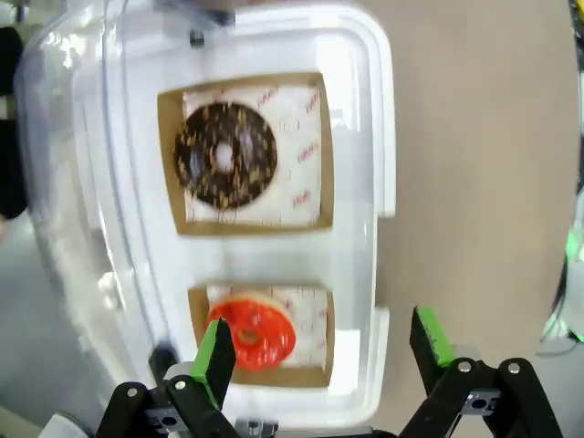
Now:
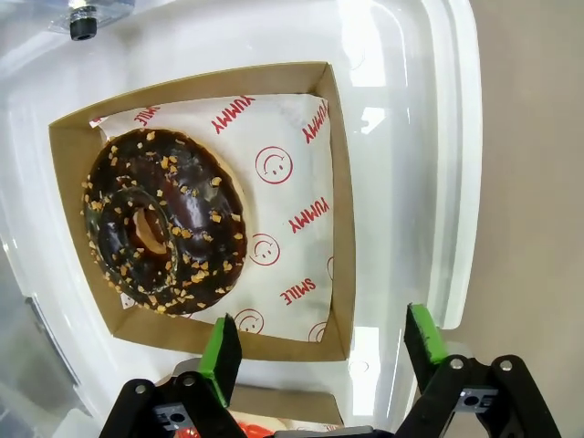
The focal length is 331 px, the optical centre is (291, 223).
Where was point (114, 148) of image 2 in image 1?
[206, 109]
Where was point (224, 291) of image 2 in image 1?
[264, 188]
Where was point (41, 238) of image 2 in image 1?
[116, 181]
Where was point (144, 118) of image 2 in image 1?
[218, 95]
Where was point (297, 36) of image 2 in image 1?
[303, 59]
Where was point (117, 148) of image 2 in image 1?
[208, 109]
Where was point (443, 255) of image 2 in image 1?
[379, 167]
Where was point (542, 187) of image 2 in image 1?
[440, 137]
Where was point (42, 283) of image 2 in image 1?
[110, 215]
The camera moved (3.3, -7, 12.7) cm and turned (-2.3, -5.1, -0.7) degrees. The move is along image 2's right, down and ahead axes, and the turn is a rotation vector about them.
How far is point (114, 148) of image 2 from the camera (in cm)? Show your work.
Match in image 1: (206, 109)
Lens distortion: too large to triangulate
Depth by eye ≈ 13.3 cm
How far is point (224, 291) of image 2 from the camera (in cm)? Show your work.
Match in image 1: (264, 188)
Lens distortion: small
Without the rotation = (264, 188) rotated by (2.3, 5.1, 0.7) degrees = (294, 174)
Disparity in y = 174 − 291 = -117 px
Pixels from centre = 174 − 223 = -49 px
Depth = (focal length × move down − pixels from centre × move ahead) / disparity = (331 × (-7) − (-49) × 12.7) / (-117) = (-2317 − (-622.3)) / (-117) = -1694.7 / (-117) = 14.5 cm
